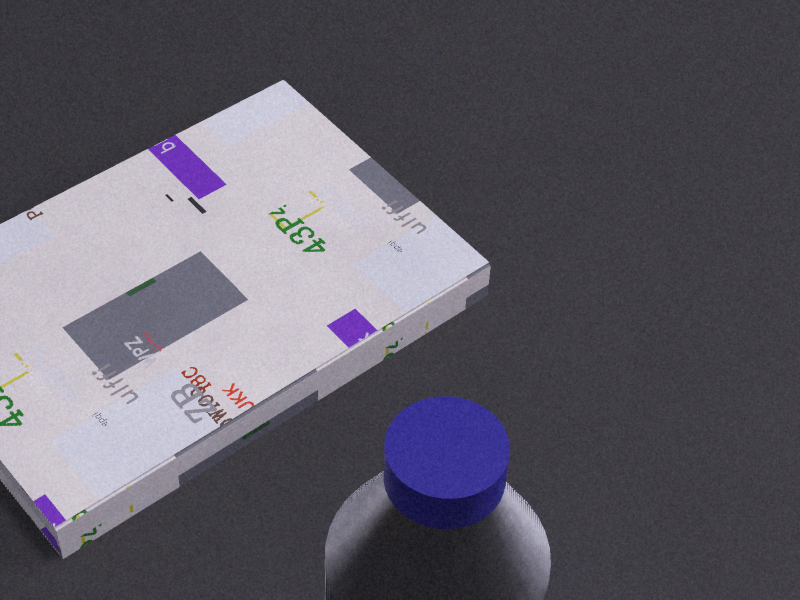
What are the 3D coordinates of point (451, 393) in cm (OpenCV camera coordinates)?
(1.9, 3.4, 60.5)

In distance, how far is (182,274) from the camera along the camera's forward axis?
615 millimetres

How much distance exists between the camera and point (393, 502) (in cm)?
39.8

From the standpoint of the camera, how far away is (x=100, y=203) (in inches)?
25.10

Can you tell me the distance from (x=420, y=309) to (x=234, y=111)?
5.01 inches

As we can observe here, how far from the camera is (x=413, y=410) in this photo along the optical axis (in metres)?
0.40

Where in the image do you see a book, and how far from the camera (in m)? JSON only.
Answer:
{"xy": [204, 306], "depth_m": 0.605}

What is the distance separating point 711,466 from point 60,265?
0.25 meters

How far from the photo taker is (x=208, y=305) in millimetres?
605

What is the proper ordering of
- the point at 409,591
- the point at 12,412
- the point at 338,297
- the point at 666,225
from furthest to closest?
the point at 666,225
the point at 338,297
the point at 12,412
the point at 409,591

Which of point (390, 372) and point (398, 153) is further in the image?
point (398, 153)

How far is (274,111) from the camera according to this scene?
26.53 inches

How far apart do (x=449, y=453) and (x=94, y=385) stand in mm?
222

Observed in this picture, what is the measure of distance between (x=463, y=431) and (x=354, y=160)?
0.28 meters

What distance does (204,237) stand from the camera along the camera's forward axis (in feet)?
2.06

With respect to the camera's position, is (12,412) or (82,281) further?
(82,281)

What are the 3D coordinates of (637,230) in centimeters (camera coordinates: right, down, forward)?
(9.5, -2.8, 66.1)

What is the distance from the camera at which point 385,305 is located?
608 millimetres
